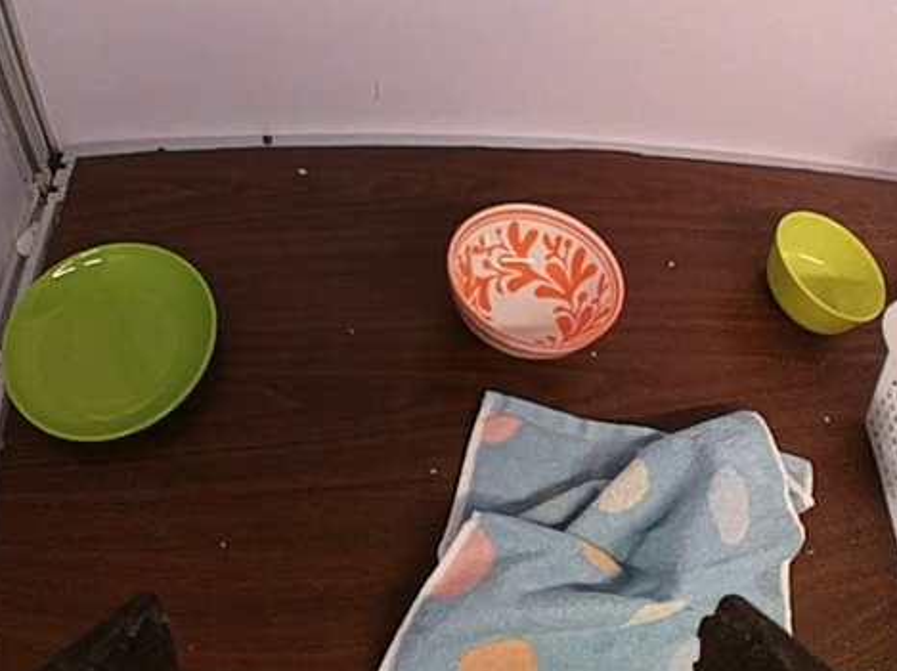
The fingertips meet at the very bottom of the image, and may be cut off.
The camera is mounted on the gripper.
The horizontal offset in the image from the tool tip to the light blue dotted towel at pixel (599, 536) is nine centimetres to the right.
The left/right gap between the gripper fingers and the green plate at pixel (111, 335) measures twenty-two centimetres to the left.
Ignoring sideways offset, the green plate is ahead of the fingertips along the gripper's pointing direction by twenty-nine centimetres.
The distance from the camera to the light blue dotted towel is thirty-four centimetres.
